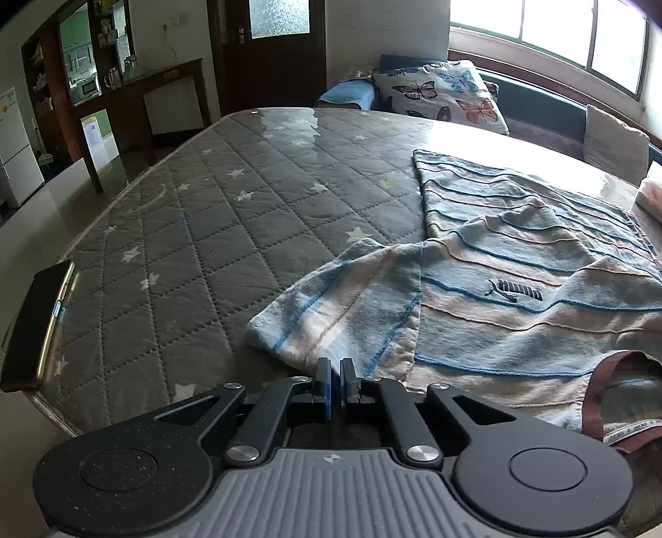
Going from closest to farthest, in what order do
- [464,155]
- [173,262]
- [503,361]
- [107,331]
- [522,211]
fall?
1. [503,361]
2. [107,331]
3. [173,262]
4. [522,211]
5. [464,155]

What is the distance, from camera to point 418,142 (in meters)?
0.468

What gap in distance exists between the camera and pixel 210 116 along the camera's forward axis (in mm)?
2036

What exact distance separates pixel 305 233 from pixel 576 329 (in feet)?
0.877

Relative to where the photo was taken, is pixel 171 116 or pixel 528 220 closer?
pixel 528 220

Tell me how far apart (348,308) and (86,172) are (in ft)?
12.055

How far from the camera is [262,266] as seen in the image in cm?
26.8

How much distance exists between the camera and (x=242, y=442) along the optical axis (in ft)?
0.210

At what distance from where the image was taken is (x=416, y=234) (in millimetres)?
296

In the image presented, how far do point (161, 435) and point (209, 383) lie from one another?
142 millimetres

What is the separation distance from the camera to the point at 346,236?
0.961 feet

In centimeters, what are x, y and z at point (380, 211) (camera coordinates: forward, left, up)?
(32.2, -5.1, 8.6)

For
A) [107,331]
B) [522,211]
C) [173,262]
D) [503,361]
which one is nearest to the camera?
[503,361]

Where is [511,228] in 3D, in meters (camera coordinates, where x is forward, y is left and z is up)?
(0.295, -0.195, 0.069)

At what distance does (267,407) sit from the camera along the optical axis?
8.3 centimetres

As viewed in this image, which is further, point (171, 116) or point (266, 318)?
point (171, 116)

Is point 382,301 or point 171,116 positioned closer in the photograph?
point 382,301

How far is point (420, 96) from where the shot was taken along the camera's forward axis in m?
1.260

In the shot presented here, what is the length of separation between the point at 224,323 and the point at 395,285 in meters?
0.134

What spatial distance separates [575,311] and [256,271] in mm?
285

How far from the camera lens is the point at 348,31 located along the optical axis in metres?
1.416

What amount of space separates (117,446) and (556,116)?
86.49 inches

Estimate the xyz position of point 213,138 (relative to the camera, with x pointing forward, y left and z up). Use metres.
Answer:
(0.505, 0.229, 0.290)
